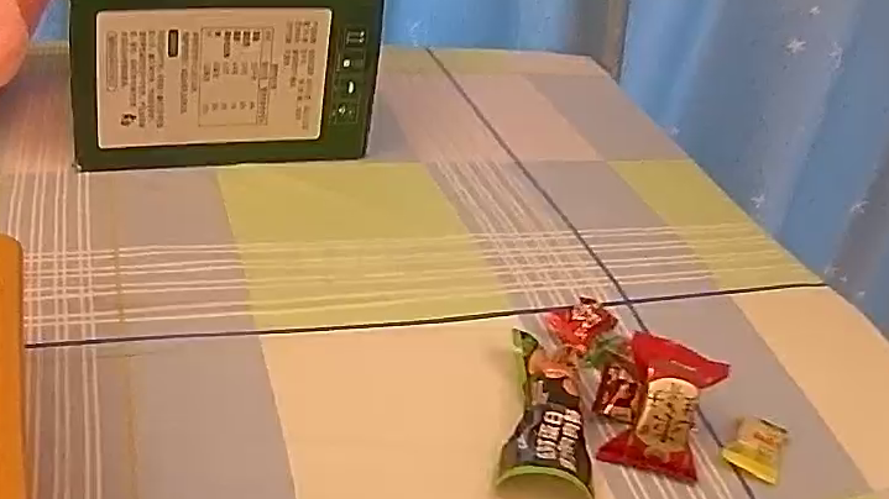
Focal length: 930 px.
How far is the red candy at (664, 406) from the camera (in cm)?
46.1
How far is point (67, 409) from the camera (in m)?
0.411
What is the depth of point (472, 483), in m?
0.426
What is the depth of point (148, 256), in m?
0.515
